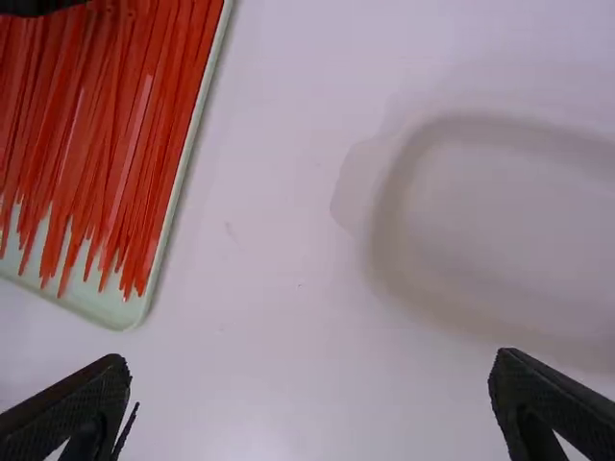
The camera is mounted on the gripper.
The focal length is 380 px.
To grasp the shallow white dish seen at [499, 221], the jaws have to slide right.
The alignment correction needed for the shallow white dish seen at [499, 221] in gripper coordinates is 12.9 cm right and 3.1 cm down.
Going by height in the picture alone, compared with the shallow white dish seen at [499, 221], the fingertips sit lower.
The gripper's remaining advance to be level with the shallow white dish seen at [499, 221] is 16.5 cm.
